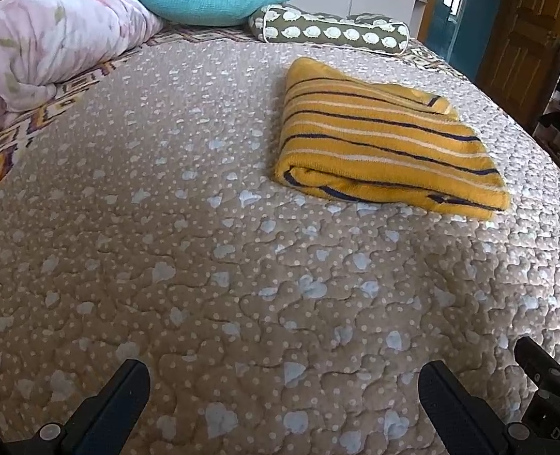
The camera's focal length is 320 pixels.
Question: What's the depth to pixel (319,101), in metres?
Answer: The depth is 0.293 metres.

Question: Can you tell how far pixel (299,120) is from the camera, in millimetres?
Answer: Depth: 268 millimetres.

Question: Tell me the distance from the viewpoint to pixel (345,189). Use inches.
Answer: Pixel (345,189) sits about 9.9 inches away.

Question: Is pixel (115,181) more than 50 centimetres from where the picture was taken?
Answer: no

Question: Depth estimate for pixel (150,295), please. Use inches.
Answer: It's about 7.0 inches away.

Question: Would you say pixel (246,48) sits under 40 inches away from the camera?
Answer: yes

